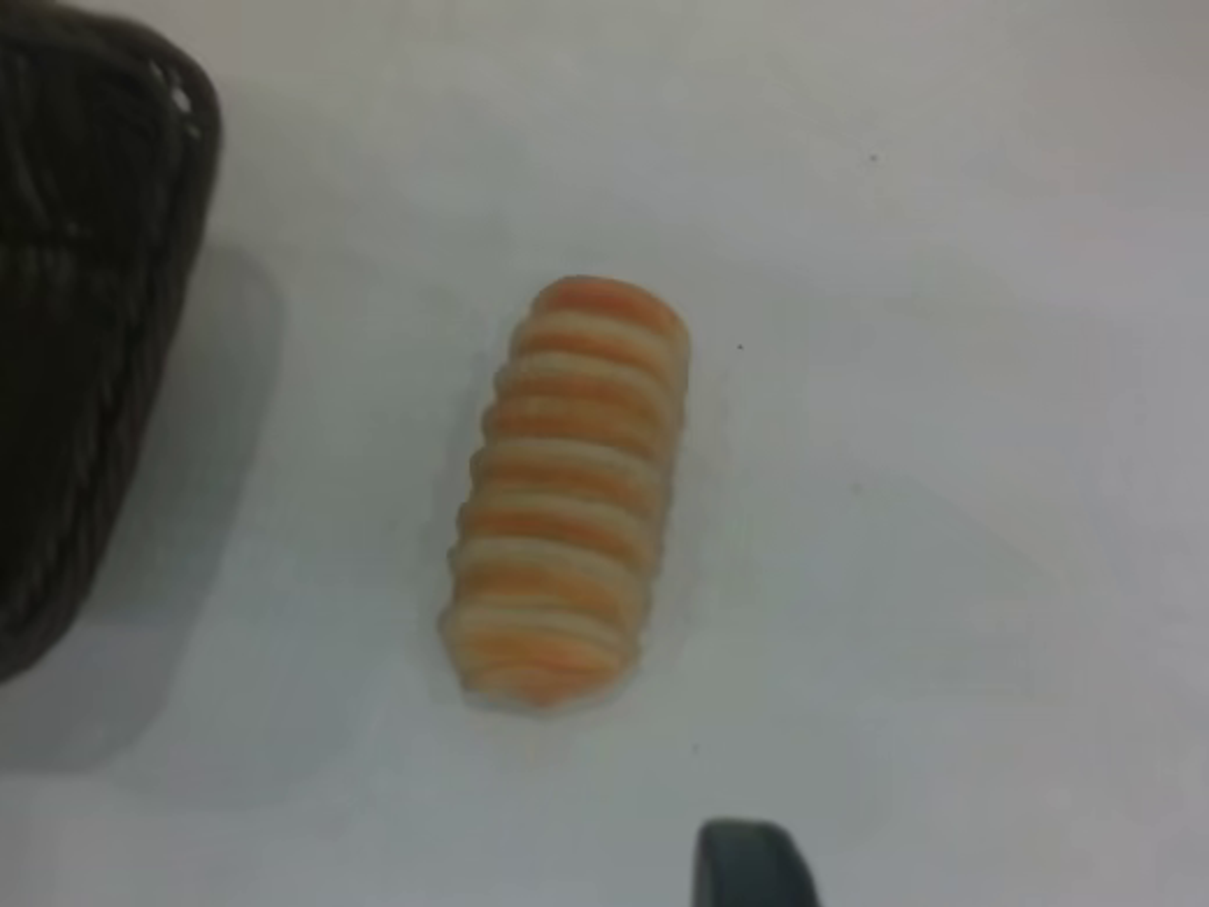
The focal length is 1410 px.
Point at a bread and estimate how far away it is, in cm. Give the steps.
Location: (554, 559)
Edge pixels: (528, 705), (607, 280)
Span in pixels = √((607 − 528)² + (705 − 280)²) = 432 px
Physical span ≈ 14.1 cm
Depth = focal length × physical span ÷ span in pixels = 1410 × 14.1 ÷ 432 = 46.0 cm
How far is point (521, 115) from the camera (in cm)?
54.1
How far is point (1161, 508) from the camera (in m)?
0.47
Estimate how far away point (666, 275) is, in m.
0.51
